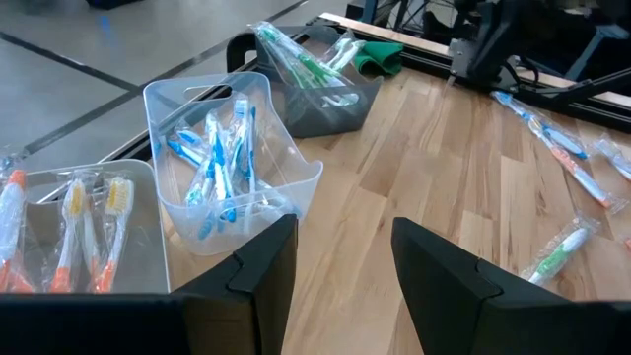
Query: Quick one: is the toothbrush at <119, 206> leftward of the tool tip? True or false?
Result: true
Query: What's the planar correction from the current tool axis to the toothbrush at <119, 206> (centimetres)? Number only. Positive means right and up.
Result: -16.1, -4.6
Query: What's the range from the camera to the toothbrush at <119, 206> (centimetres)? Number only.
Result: 24.1
